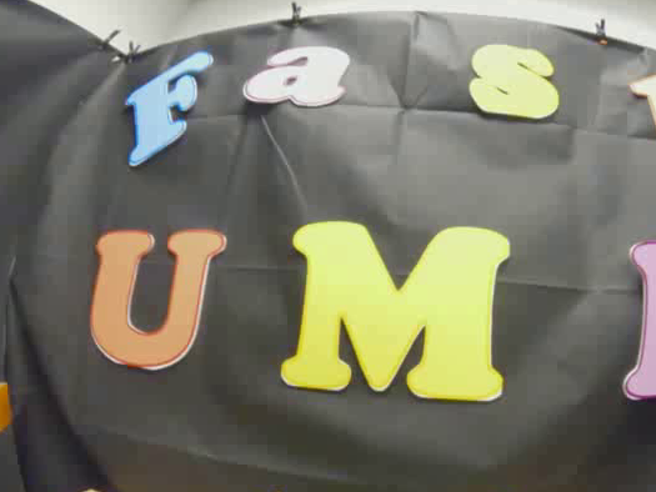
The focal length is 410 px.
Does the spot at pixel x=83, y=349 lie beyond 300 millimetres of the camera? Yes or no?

Yes

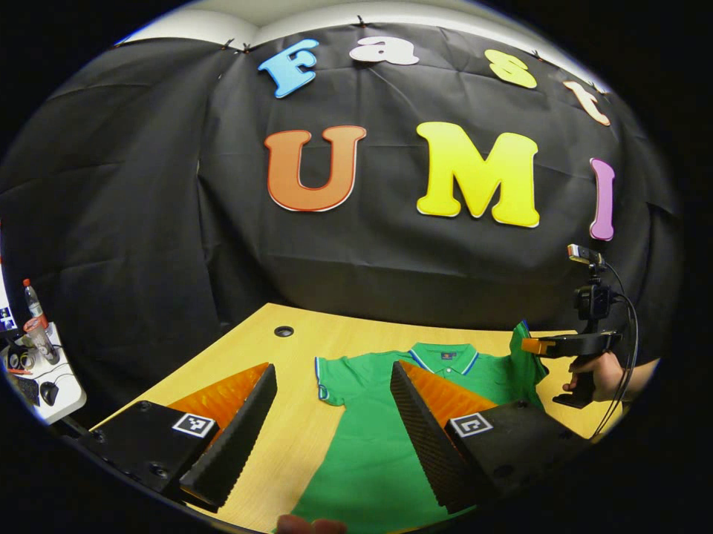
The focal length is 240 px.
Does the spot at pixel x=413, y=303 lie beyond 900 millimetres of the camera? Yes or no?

No

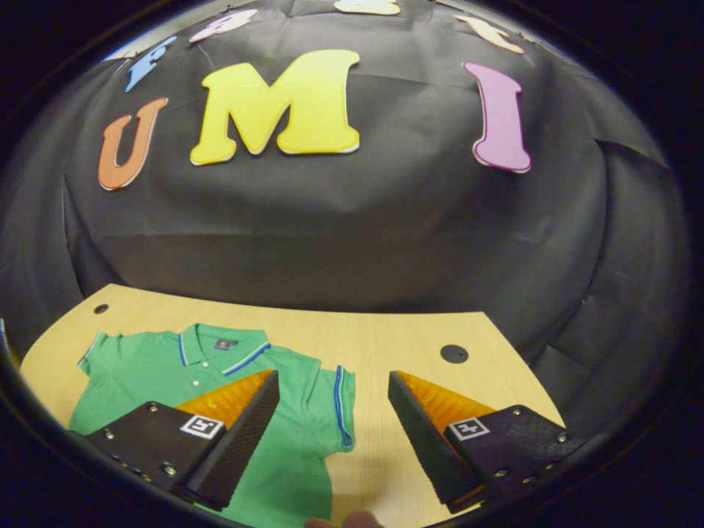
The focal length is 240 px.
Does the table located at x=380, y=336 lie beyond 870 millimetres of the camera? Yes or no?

No

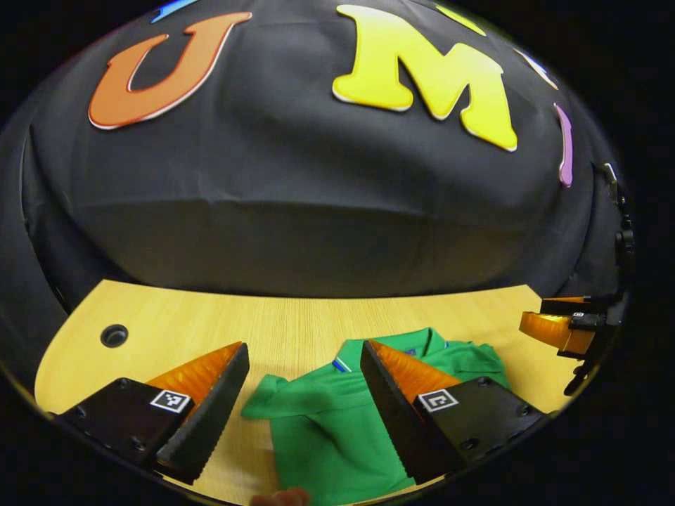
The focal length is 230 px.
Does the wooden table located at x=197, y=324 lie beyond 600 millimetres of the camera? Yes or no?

No

